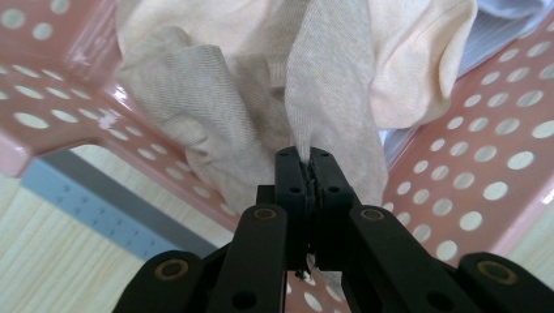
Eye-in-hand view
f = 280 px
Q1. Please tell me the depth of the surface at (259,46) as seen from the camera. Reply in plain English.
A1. Roughly 15.0 centimeters.

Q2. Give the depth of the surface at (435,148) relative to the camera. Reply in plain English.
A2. 15.5 centimeters from the camera.

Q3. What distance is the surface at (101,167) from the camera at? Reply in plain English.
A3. 16.6 centimeters.

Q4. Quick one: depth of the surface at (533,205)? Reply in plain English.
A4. 9.9 centimeters from the camera.

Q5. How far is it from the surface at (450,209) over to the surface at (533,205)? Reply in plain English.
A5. approx 3.0 centimeters

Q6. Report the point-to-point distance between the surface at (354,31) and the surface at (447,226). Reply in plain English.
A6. Around 9.2 centimeters.

